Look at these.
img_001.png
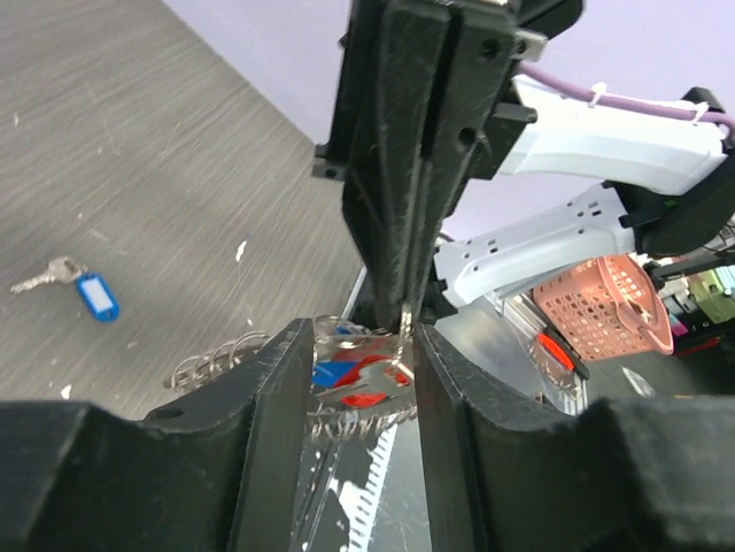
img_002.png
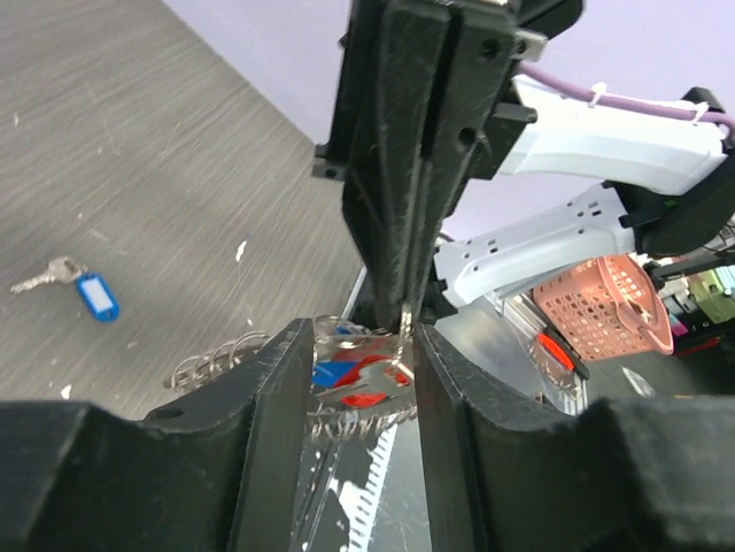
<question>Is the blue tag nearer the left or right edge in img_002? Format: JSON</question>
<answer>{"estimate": "left"}</answer>
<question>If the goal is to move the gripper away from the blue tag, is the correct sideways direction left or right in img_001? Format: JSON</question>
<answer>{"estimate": "right"}</answer>
